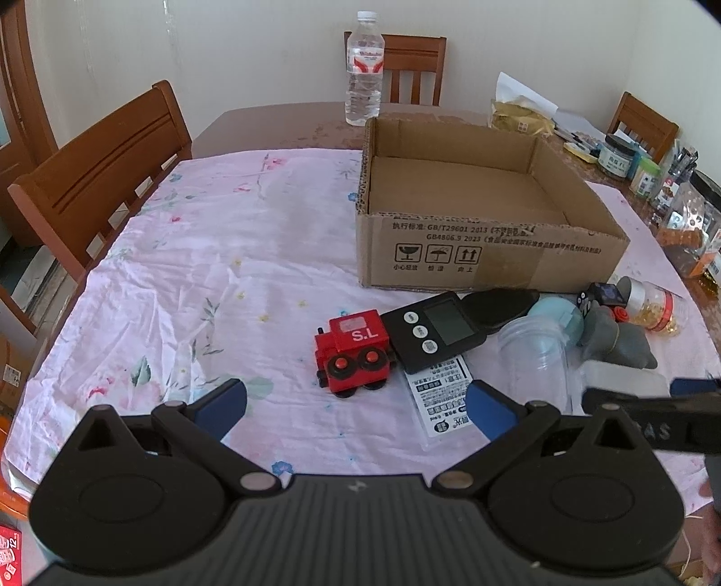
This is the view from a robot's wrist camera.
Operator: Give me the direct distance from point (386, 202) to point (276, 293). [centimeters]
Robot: ~15.6 centimeters
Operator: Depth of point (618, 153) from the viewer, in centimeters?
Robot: ~45.3 centimeters
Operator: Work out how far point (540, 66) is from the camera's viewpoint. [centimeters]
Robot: ~100.2 centimeters
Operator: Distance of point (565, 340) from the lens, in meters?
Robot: ~0.204 meters
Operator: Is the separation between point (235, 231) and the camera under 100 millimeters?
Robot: no
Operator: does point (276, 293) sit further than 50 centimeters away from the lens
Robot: no
